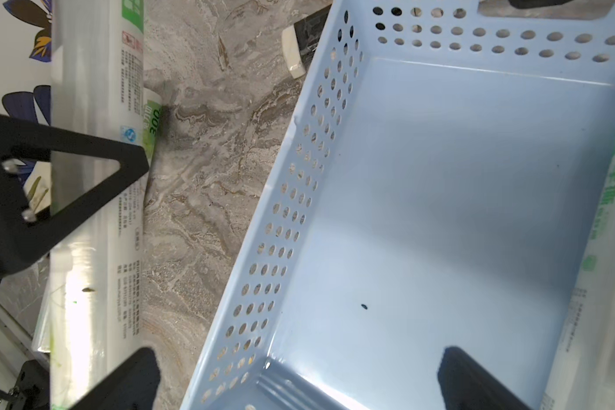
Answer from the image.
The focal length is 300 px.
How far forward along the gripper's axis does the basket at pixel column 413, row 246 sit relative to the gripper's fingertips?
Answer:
about 13.5 centimetres
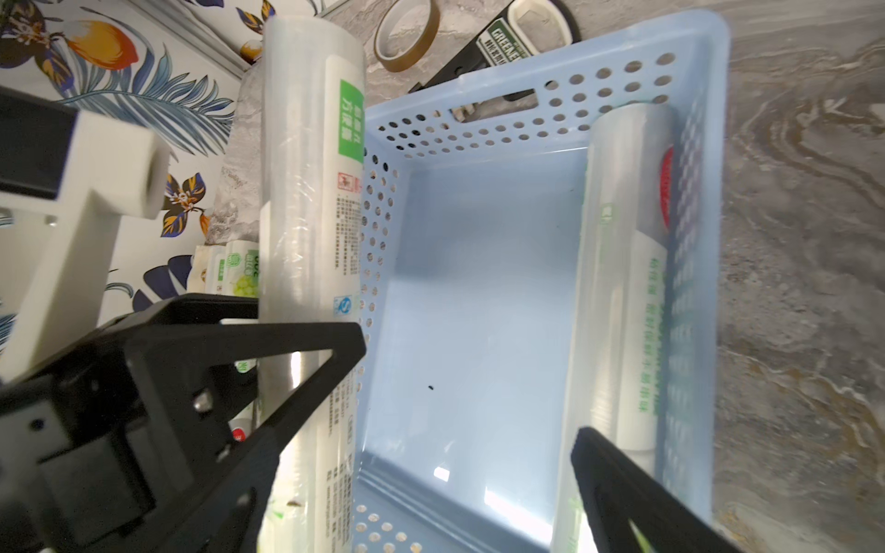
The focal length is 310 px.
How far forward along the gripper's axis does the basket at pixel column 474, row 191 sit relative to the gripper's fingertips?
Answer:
about 23.8 centimetres
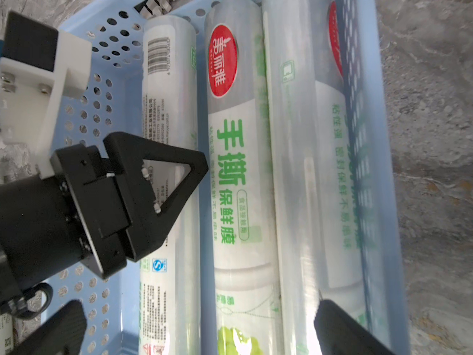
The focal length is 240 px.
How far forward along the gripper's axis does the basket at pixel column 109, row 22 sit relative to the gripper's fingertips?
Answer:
about 19.5 centimetres
